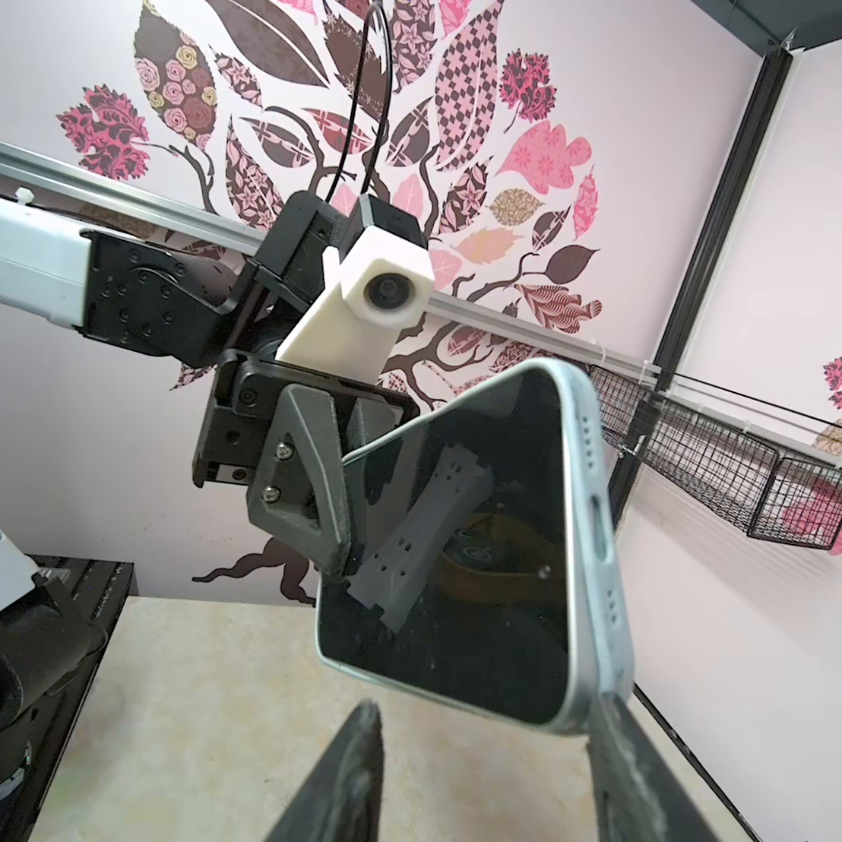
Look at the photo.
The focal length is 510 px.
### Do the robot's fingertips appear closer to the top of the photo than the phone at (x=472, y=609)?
No.

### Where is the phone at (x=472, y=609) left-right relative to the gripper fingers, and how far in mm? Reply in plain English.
I'd say 4 mm to the left.

